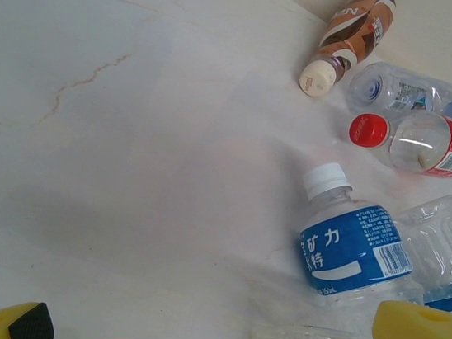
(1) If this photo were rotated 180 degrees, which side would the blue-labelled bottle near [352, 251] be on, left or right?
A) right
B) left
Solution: B
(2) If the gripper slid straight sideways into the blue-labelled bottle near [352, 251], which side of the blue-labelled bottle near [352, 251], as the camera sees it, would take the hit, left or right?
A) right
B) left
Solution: B
